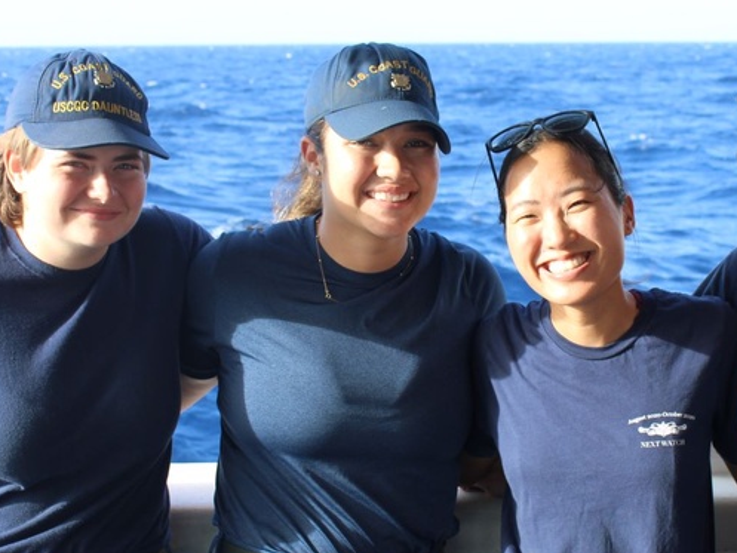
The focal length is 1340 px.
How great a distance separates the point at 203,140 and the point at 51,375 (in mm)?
18629

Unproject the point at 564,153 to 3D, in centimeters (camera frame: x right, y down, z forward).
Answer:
(32, -20, 219)

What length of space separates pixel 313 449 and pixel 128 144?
0.60m

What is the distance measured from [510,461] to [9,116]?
1.05 m

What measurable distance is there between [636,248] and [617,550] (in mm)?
10158

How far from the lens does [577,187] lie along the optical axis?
85.3 inches

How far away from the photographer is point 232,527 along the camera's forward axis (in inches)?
92.8

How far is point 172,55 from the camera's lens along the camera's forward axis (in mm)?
75624

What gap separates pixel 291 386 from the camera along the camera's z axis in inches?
90.1

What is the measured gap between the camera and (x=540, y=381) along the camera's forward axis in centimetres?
221

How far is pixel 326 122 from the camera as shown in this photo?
2.39 meters

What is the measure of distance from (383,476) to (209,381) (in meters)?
0.42

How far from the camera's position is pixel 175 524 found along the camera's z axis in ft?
8.60

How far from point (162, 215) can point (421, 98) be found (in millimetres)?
560

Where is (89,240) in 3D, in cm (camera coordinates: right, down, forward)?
(-46, -6, 227)

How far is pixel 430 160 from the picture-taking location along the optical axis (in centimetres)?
236

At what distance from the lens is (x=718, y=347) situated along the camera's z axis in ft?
7.08

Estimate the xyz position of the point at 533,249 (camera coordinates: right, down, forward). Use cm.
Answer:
(27, -4, 218)
